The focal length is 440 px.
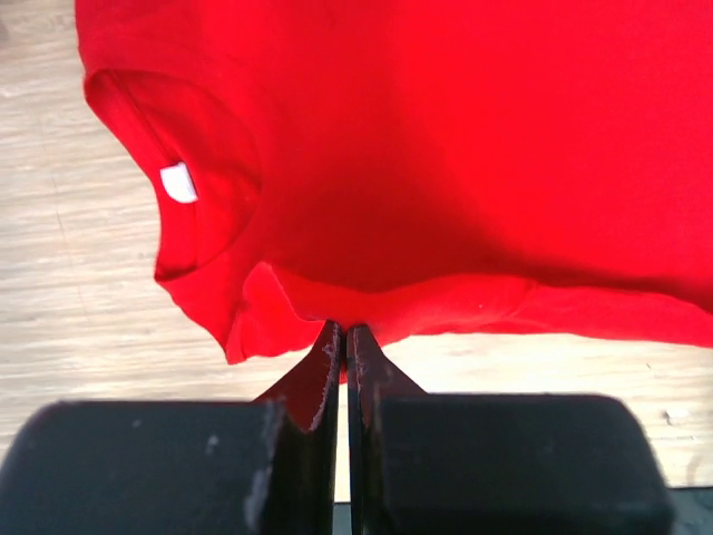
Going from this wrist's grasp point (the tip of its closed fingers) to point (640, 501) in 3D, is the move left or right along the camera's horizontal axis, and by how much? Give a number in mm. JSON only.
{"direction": "right", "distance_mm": 23}

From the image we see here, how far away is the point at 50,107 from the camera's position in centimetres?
29.9

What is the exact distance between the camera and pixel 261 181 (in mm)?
308

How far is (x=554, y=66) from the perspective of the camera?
10.56 inches

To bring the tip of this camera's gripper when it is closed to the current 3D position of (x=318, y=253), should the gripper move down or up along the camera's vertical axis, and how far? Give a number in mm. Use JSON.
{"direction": "up", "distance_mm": 30}

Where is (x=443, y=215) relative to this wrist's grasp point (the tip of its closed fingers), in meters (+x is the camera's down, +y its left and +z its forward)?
(-0.057, -0.065, 0.162)

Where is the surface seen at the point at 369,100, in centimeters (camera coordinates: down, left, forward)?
(-11.0, -0.8, 28.3)

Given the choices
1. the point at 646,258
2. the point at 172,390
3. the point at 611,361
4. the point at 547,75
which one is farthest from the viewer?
the point at 172,390

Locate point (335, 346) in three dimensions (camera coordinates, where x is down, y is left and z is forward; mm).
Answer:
(20, 6, 113)

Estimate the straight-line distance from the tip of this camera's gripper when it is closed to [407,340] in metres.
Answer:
0.22

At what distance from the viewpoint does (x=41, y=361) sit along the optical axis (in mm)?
393

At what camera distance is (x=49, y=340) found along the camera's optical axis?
383 millimetres

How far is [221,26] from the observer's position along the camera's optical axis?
27.0 centimetres

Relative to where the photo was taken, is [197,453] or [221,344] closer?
[197,453]

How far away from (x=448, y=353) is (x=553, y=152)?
17.6 centimetres

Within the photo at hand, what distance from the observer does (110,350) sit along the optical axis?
0.38 m

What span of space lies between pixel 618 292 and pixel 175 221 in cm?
33.3

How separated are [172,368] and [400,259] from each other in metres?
0.23

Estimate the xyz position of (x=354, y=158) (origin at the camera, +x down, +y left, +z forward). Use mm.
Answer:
(-76, 2, 300)

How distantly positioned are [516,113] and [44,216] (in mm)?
354

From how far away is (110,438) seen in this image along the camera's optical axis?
3.2 centimetres

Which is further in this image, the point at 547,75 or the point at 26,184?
the point at 26,184

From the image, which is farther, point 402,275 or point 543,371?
point 543,371

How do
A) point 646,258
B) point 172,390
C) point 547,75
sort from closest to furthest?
1. point 547,75
2. point 646,258
3. point 172,390

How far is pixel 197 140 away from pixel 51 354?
25.2 centimetres

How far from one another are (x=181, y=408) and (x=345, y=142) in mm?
280

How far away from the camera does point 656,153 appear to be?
0.29 metres
